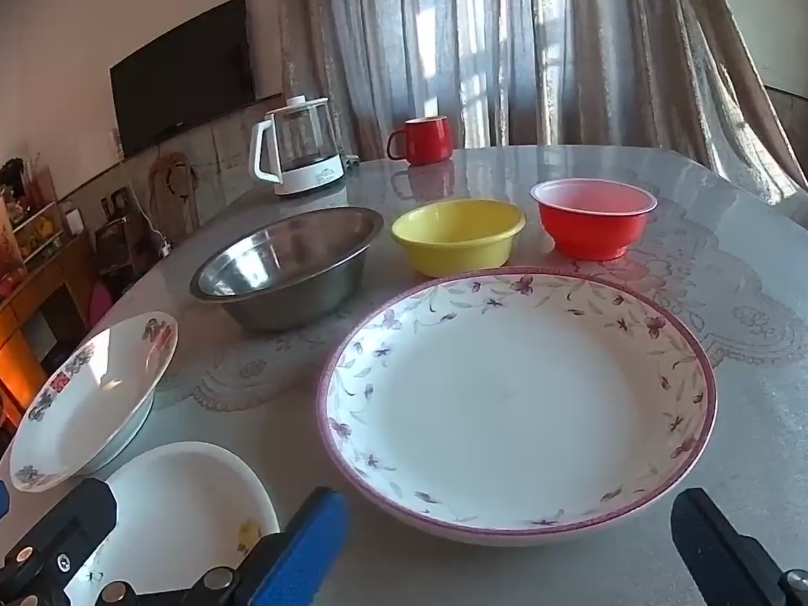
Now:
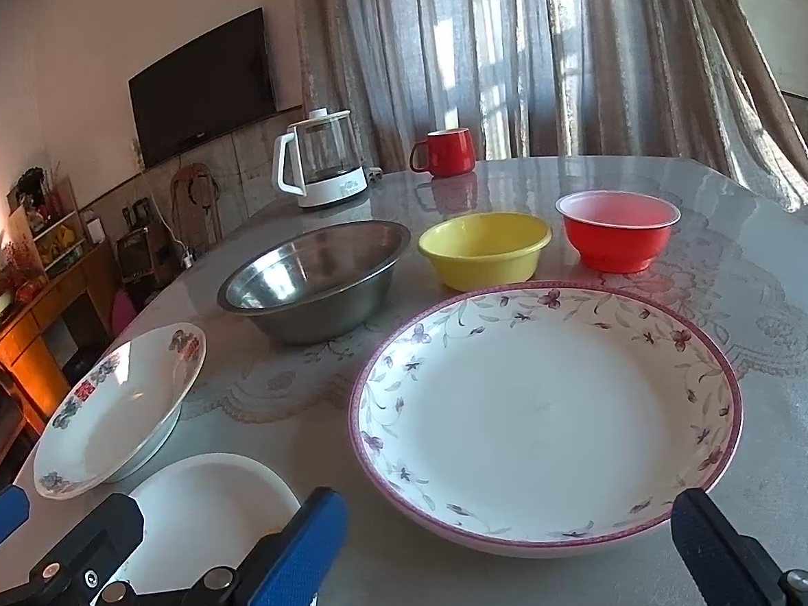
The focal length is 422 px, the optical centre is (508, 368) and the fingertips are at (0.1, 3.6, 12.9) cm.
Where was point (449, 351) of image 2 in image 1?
[420, 337]
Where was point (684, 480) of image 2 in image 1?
[656, 468]
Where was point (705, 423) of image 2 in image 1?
[678, 410]
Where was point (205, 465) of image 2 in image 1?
[176, 454]
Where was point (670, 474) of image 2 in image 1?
[642, 462]
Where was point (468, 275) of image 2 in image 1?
[441, 261]
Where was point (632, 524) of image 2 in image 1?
[602, 512]
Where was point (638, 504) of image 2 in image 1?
[609, 492]
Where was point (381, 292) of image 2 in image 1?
[353, 279]
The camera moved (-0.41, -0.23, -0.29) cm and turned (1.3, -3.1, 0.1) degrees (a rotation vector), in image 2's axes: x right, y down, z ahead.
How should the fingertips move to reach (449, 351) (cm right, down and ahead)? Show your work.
Match in image 1: (420, 337)
Lens distortion: small
With the camera's turn undone = (420, 337) rotated by (-1.3, 3.1, -0.1) degrees = (444, 347)
Shift in x = 444 - 449 = -5 px, too small to triangulate
Depth by eye ≈ 27.2 cm
Right of the camera = (x - centre x) · depth / focal length = (449 - 508) · 27.2 / 422 = -3.8 cm
Down from the camera = (y - centre y) · depth / focal length = (351 - 368) · 27.2 / 422 = -1.1 cm
From the fingertips = (right, down, depth) - fingertips = (-3.8, -1.1, 27.2) - (0.1, 3.6, 12.9) = (-3.9, -4.7, 14.3) cm
Would closing now pinch that exact spot? no
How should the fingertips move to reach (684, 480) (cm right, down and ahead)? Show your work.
Match in image 1: (656, 468)
Lens distortion: too large to triangulate
Depth by eye ≈ 17.3 cm
Right of the camera ≈ 7.9 cm
Down from the camera ≈ 5.0 cm
From the fingertips = (right, down, depth) - fingertips = (7.9, 5.0, 17.3) - (0.1, 3.6, 12.9) = (7.8, 1.4, 4.4) cm
Would closing now pinch that exact spot? no
